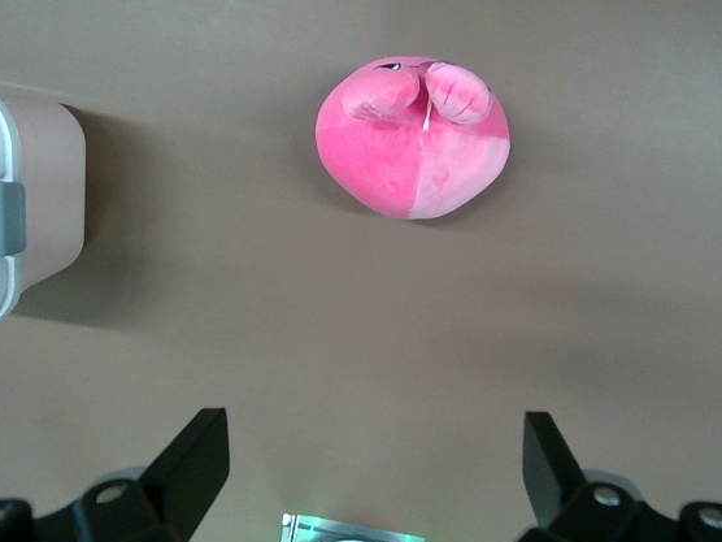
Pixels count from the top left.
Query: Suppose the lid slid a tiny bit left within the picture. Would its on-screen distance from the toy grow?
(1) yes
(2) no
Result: 1
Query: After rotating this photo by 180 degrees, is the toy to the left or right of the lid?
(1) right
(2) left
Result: 2
